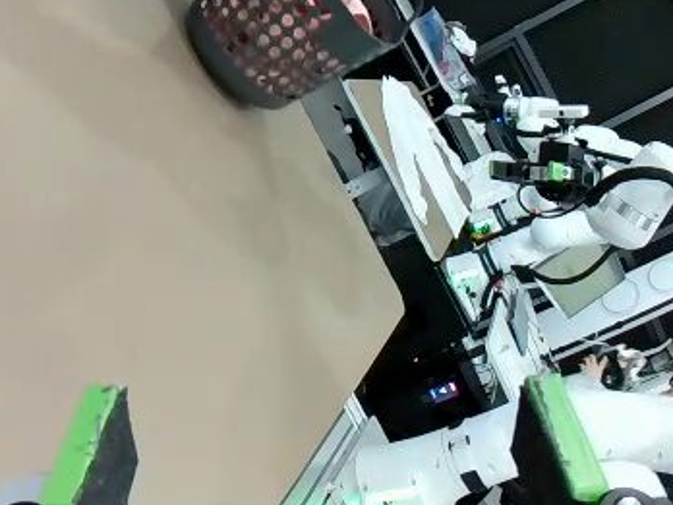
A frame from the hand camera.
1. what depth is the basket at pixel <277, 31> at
From the viewpoint of this photo, the basket at pixel <277, 31> is 81 cm away.
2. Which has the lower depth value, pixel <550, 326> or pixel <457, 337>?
Between pixel <457, 337> and pixel <550, 326>, the nearer to the camera turns out to be pixel <457, 337>.
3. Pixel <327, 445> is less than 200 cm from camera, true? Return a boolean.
true
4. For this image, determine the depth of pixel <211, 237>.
From where the picture was taken, pixel <211, 237> is about 72 cm away.
